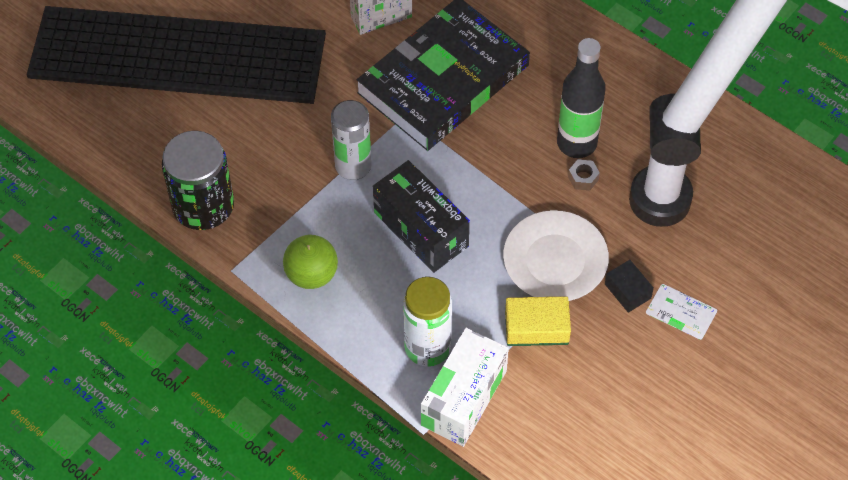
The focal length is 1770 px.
Question: Where along the depth axis is the jar at (197, 180), counting from the camera?
Answer: 2.4 m

Question: Tell me the distance from the viewpoint to the keyboard at (177, 54).
Answer: 2.7 m

Question: What is the distance between the camera and the plate at (556, 255)?
Answer: 2.5 m

Question: Determine the distance from the keyboard at (177, 54) to the jar at (197, 180).
Answer: 0.3 m

Question: How far off is the spot at (536, 295) from whoever took this picture?
Answer: 2.5 m

Question: The plate at (556, 255) from the spot at (378, 1), distance?
Answer: 0.5 m

Question: Guess how far the spot at (439, 208) is from the lens.
Answer: 2.5 m

Question: I'd like the distance from the camera to the spot at (706, 65).
Answer: 2.2 m

